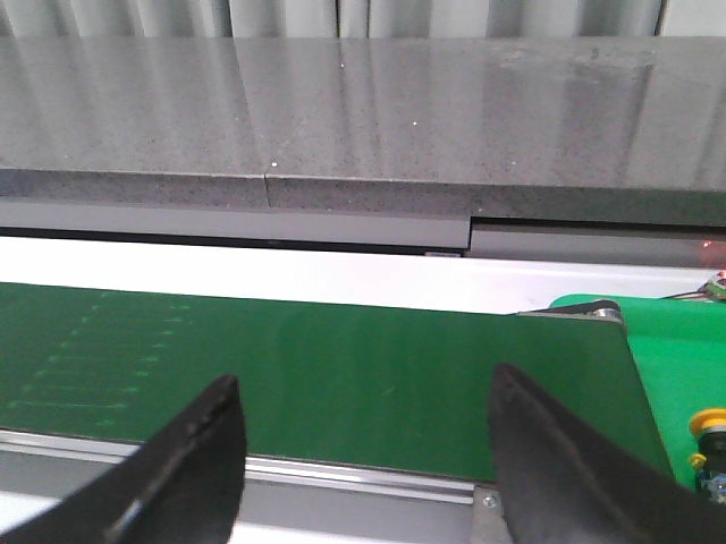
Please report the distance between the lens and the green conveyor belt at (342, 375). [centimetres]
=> 38.6 centimetres
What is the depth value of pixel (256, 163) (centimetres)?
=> 61.9 centimetres
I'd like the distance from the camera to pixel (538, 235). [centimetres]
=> 60.0 centimetres
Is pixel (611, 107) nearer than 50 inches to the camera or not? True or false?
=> true
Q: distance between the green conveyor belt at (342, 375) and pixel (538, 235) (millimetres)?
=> 313 millimetres
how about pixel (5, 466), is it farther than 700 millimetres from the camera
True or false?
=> false
